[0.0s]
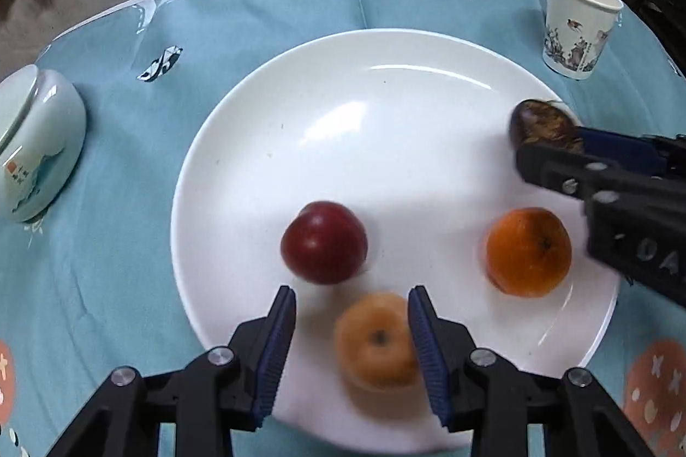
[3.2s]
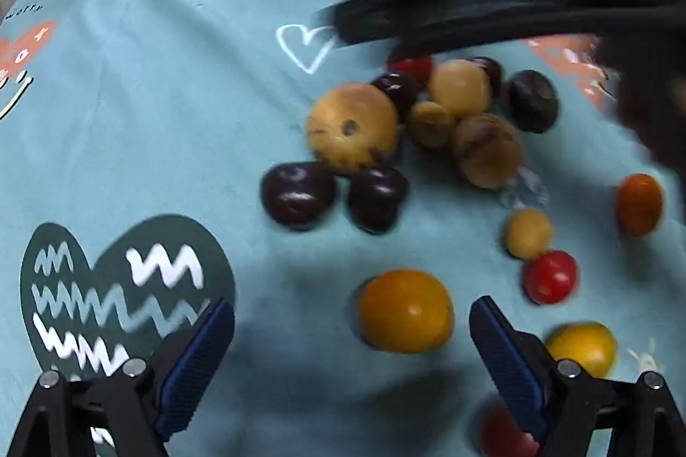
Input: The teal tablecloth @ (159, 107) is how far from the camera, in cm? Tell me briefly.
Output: It's about 17 cm away.
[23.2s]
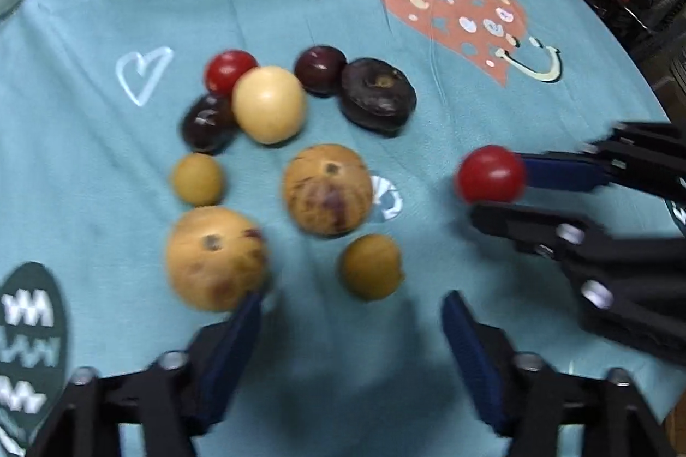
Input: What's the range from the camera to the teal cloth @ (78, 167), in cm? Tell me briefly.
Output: 15 cm.
